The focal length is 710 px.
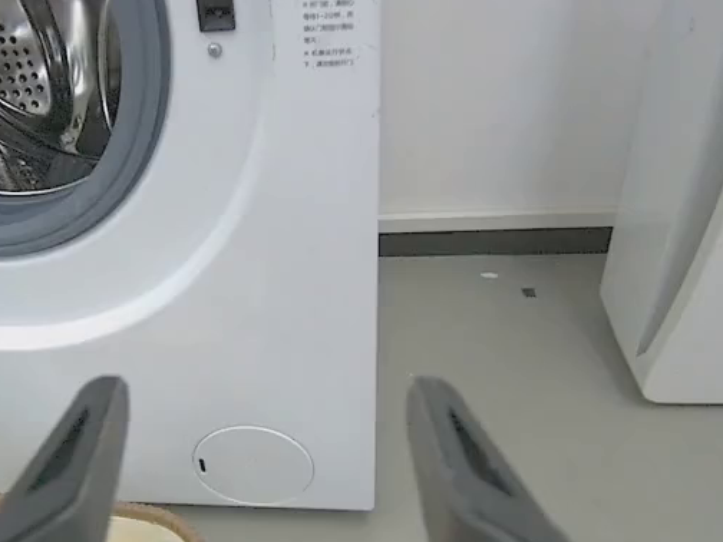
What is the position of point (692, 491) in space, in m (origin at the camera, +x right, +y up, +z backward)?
(0.325, -0.219, -0.732)

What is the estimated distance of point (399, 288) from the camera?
1.047 m

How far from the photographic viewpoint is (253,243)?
504mm

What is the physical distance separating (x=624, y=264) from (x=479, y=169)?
0.804 ft

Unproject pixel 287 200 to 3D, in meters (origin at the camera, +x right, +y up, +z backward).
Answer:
(-0.051, 0.049, -0.487)

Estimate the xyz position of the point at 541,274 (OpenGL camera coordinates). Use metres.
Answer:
(0.252, -0.007, -1.068)

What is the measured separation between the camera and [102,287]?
1.786ft

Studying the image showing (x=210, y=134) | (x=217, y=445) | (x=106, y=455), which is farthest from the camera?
(x=217, y=445)

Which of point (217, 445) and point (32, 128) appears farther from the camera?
point (32, 128)

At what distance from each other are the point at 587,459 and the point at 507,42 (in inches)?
20.09

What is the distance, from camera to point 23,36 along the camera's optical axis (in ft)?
2.643

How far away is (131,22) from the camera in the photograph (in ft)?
1.436

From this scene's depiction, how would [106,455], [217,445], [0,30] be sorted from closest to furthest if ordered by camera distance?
[106,455] < [217,445] < [0,30]

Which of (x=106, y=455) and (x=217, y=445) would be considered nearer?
(x=106, y=455)

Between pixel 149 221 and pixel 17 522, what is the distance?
462 mm

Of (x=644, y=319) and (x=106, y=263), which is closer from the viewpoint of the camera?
(x=106, y=263)

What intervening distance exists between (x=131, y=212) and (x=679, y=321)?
546 mm

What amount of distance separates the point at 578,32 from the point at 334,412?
595 mm

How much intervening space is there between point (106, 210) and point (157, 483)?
287mm

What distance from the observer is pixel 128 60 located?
451 mm

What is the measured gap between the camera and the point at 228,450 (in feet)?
2.043

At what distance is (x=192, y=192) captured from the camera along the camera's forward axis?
0.503 meters

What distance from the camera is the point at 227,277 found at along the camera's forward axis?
0.519 meters
